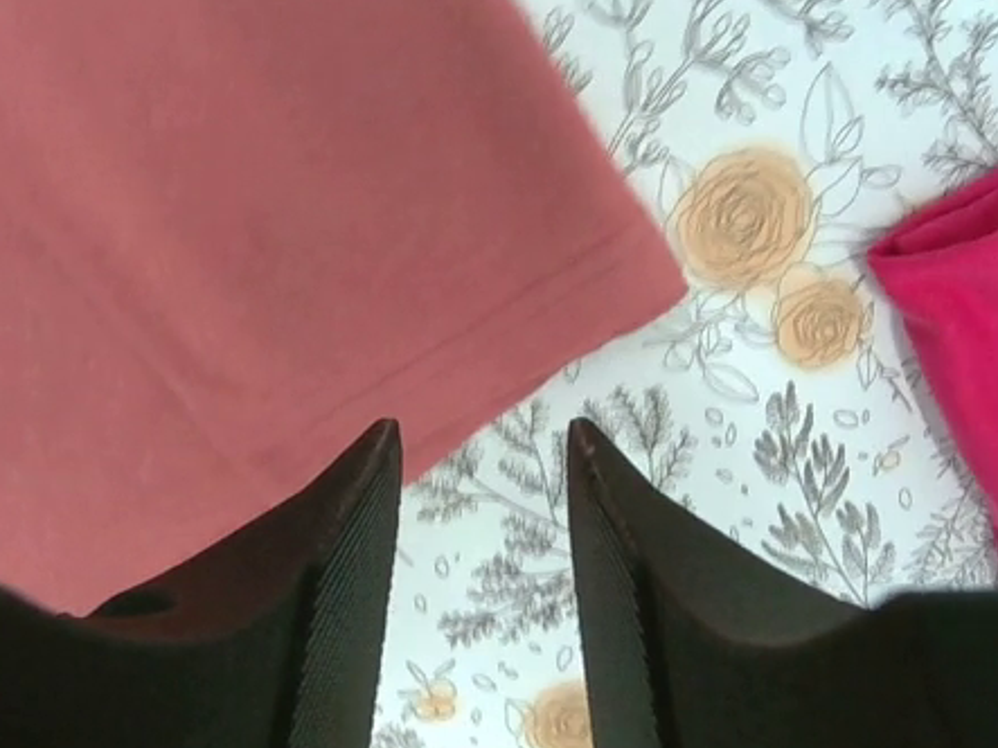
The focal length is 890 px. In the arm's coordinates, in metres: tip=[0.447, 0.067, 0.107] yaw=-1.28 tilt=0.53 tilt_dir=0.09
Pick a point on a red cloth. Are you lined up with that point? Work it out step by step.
Red cloth: pixel (181, 161)
Where the gripper would land: (447, 280)
Offset right in the image ≈ -0.064 m
Offset up in the image ≈ 0.033 m
Image right, in the arm's axes = (cos(yaw), sin(yaw)) = (cos(-1.28), sin(-1.28)) = (0.287, -0.958)
Image up, in the arm's axes = (-sin(yaw), cos(yaw)) = (0.958, 0.287)
Move = offset right × image right + offset up × image up = -0.064 × (0.287, -0.958) + 0.033 × (0.958, 0.287) = (0.013, 0.071) m
Goal = tip + move = (0.447, 0.067) + (0.013, 0.071) = (0.460, 0.138) m
Length of the move = √(0.013² + 0.071²) = 0.072 m
Lined up (within 0.02 m)? 0.072 ≥ 0.02, so no
